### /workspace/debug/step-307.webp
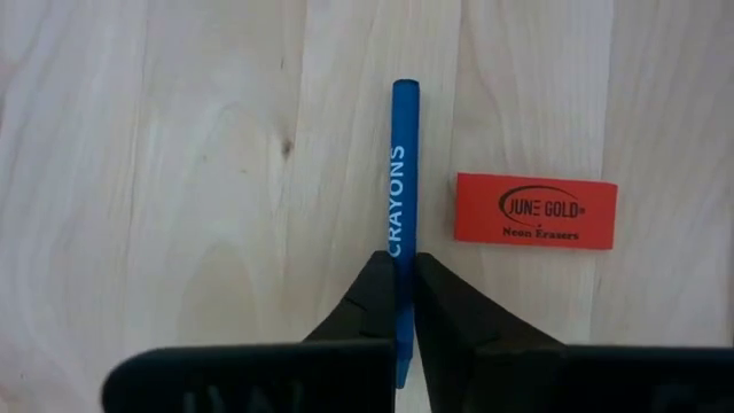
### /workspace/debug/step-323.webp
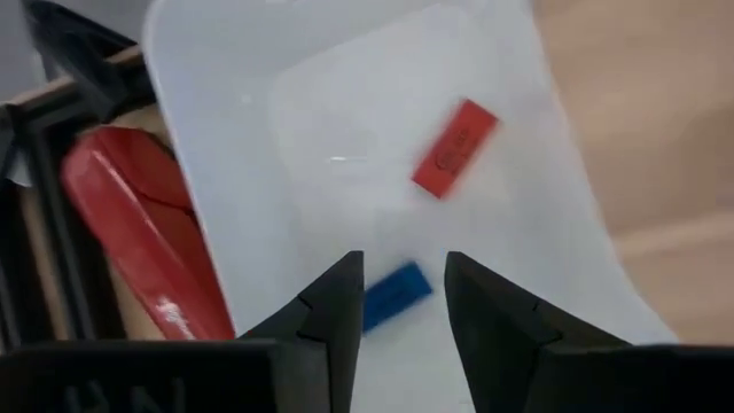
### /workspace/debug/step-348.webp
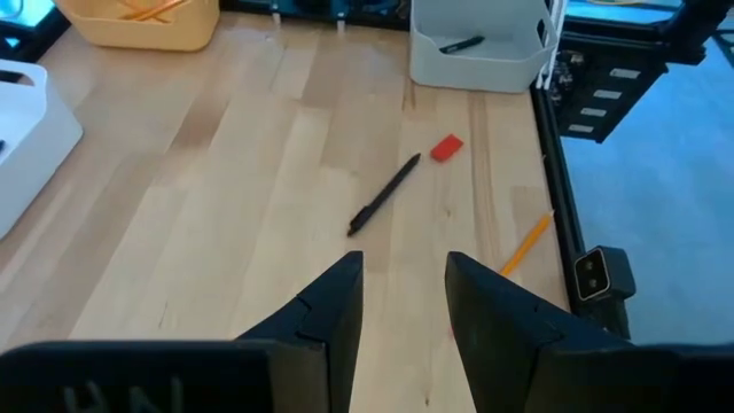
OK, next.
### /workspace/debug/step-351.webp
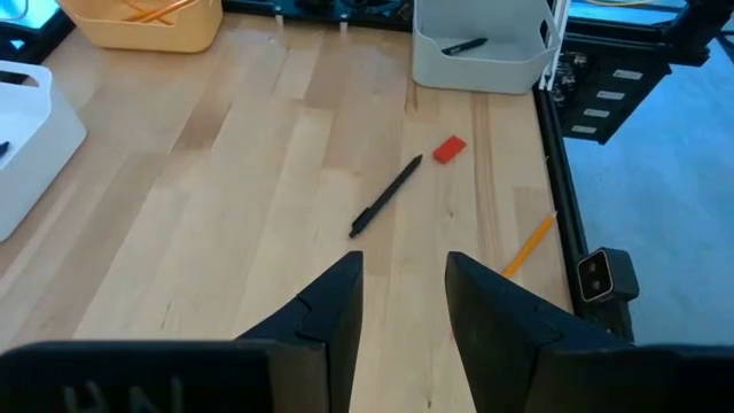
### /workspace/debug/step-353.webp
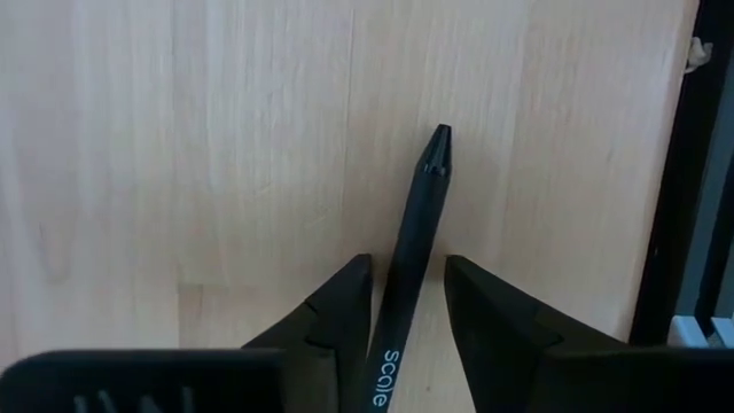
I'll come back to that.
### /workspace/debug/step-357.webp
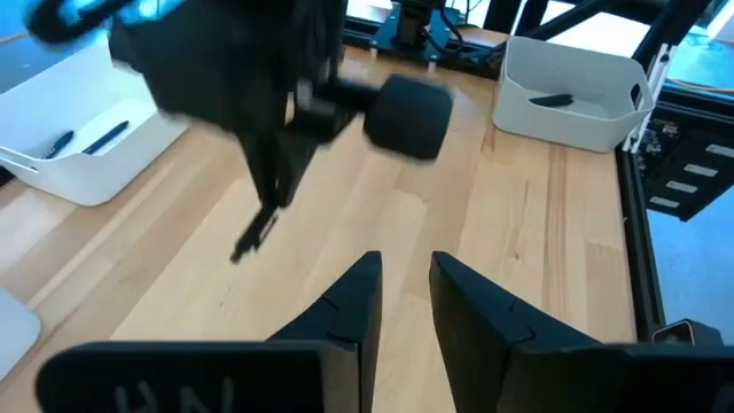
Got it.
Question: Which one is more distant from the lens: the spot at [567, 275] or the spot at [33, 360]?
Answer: the spot at [567, 275]

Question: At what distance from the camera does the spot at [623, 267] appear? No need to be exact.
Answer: roughly 0.42 metres

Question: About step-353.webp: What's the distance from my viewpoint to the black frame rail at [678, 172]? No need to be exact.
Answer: roughly 0.11 metres

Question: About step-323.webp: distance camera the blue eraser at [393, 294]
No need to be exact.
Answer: roughly 0.19 metres

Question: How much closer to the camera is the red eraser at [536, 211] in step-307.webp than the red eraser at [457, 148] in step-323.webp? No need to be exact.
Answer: 0.09 metres

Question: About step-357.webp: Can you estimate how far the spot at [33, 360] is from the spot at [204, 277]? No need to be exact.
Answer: roughly 0.15 metres

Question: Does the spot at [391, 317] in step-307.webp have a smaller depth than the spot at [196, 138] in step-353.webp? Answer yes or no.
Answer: yes

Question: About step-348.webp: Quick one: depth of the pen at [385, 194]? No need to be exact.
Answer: roughly 0.44 metres

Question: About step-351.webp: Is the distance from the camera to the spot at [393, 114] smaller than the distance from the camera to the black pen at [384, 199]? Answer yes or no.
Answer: no

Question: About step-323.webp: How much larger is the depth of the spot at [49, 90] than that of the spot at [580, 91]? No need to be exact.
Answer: roughly 0.04 metres

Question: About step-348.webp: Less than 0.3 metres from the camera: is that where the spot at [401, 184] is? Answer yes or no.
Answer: no

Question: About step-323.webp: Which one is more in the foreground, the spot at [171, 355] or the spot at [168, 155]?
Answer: the spot at [171, 355]

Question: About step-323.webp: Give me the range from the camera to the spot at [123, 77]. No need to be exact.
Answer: roughly 0.21 metres

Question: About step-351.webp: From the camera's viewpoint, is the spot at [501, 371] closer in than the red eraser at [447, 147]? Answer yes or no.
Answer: yes

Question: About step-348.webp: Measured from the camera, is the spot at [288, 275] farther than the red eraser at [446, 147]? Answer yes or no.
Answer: no

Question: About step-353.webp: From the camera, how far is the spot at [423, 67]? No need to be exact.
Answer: roughly 0.10 metres

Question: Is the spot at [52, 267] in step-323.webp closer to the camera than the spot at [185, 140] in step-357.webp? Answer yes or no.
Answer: yes

